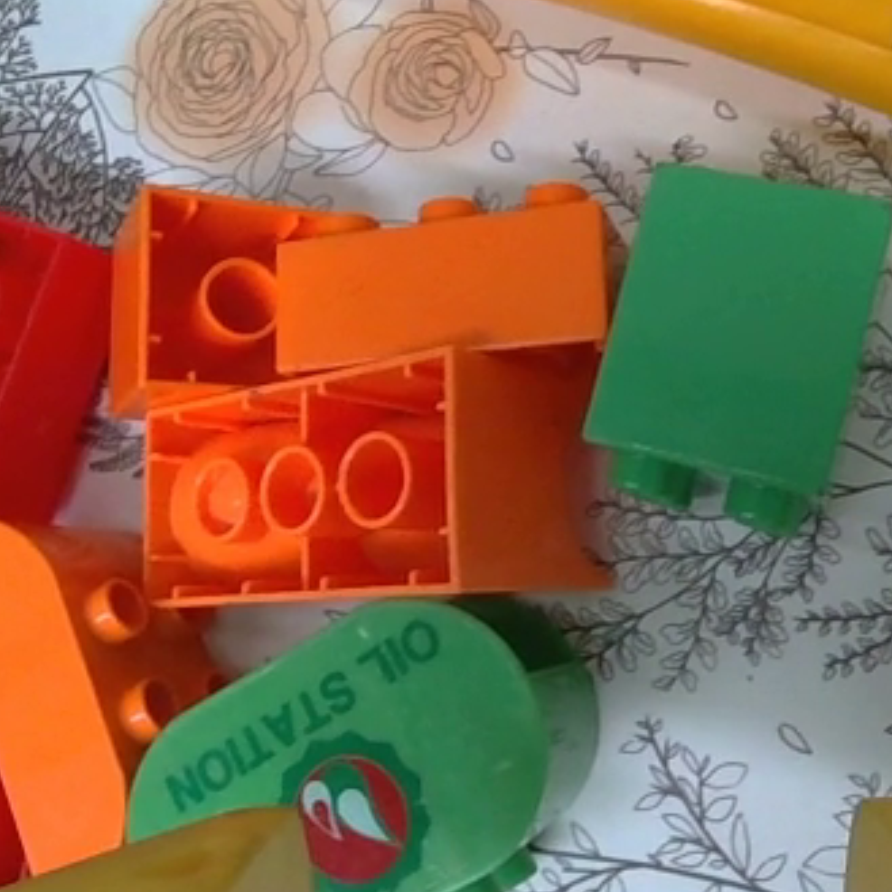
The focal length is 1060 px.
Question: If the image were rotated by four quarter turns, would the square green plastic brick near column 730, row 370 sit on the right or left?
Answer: right

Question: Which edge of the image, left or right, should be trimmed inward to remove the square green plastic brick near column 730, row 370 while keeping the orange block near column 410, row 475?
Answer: right

